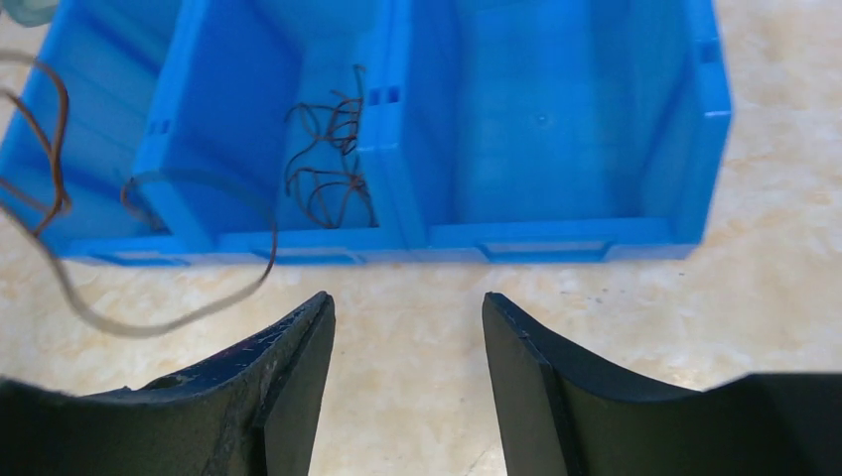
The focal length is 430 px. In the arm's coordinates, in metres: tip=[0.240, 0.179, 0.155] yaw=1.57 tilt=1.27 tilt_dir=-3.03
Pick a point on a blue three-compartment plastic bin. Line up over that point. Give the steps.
Blue three-compartment plastic bin: pixel (548, 103)
Spot straight below the gripper: (484, 353)
Offset right in the picture: about 0.059 m
Offset up in the picture: about 0.175 m
Picture right, in the arm's axes = (cos(yaw), sin(yaw)) = (cos(1.57), sin(1.57)) = (0.001, 1.000)
Picture up, in the arm's axes = (-sin(yaw), cos(yaw)) = (-1.000, 0.001)
Move = offset right * picture right + offset up * picture up = 0.059 * (0.001, 1.000) + 0.175 * (-1.000, 0.001) = (-0.175, 0.059) m
New position = tip + move = (0.240, 0.179) + (-0.175, 0.059) = (0.065, 0.238) m
Length of the move = sqrt((-0.175)^2 + 0.059^2) = 0.185 m
Lined up before the move (within 0.02 m)? 0.185 >= 0.02, so no
